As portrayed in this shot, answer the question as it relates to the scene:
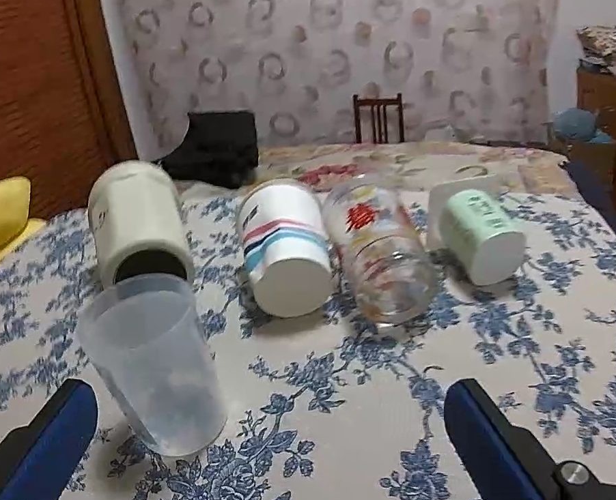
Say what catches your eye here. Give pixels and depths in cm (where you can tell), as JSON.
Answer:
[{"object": "mint green cup", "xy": [482, 230], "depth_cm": 26.5}, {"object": "printed glass", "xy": [380, 254]}, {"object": "clear plastic cup", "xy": [154, 363]}, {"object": "white striped cup", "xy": [284, 247], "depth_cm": 26.4}, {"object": "cream tumbler", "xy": [141, 227], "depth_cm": 28.2}]

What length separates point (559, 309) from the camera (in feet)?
0.827

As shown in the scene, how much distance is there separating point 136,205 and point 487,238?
0.256 metres

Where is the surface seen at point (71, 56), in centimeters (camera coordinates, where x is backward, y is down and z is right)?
(-111.7, -64.9, -75.7)

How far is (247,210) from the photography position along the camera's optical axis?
1.025 feet

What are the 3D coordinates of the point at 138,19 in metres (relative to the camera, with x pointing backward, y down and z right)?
(-1.953, -1.302, -0.905)

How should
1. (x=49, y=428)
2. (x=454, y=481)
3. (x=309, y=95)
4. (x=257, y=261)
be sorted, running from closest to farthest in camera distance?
1. (x=49, y=428)
2. (x=454, y=481)
3. (x=257, y=261)
4. (x=309, y=95)

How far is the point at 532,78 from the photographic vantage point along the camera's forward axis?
1.770m

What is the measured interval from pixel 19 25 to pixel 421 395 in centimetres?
132.0

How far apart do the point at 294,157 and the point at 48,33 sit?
37.03 inches

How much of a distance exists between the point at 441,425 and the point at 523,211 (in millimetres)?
261

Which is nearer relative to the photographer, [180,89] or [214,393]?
[214,393]

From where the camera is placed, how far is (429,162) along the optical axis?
1263 millimetres

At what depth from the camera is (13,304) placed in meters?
0.339

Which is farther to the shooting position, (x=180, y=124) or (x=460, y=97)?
(x=180, y=124)

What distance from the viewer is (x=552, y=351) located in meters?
0.222

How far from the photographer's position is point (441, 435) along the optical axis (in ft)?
0.619

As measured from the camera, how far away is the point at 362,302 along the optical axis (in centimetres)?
26.6
